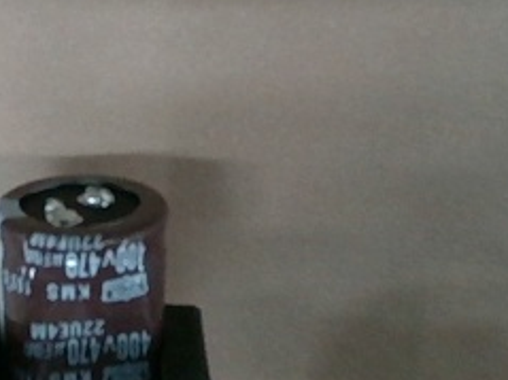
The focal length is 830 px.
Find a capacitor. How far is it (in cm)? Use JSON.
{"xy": [77, 236], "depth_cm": 13.1}
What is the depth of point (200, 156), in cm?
16.9
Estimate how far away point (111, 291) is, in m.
0.13
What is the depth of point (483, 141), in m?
0.17
